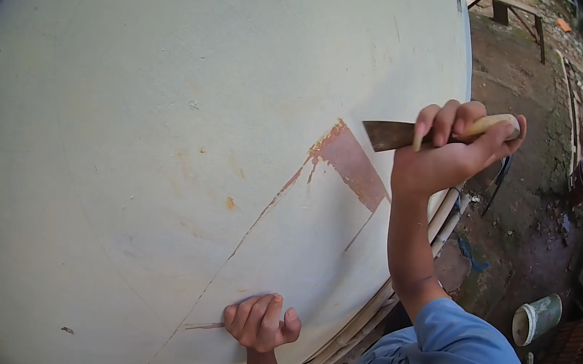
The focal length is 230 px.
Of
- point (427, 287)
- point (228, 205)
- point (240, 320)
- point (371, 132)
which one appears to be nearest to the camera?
point (228, 205)

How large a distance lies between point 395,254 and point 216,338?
0.32m

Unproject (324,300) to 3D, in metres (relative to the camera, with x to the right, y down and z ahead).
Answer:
(0.081, 0.290, 0.497)

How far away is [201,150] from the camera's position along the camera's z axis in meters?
0.14

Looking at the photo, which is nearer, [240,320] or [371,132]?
[371,132]

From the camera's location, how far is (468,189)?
1412mm

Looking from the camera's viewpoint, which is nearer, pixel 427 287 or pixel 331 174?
pixel 331 174

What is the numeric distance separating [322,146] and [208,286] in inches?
7.51

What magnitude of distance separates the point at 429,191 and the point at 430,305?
186 mm

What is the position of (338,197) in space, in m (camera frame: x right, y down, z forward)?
(0.060, 0.019, 0.289)

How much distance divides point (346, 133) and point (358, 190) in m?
0.12

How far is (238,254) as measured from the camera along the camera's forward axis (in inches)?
8.55

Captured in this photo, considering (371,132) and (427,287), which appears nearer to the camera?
(371,132)

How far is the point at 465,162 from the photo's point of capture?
0.15 m

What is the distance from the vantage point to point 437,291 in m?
0.28

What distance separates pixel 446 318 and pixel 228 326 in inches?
11.48

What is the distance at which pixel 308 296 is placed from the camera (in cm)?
40.8

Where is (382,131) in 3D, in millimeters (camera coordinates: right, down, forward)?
(91, -51, 208)

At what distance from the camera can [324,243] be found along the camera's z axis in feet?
1.10

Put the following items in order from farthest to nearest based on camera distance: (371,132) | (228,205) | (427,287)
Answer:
(427,287) → (371,132) → (228,205)

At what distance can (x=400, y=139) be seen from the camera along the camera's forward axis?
21.3cm

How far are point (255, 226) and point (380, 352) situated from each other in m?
0.51

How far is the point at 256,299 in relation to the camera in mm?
256
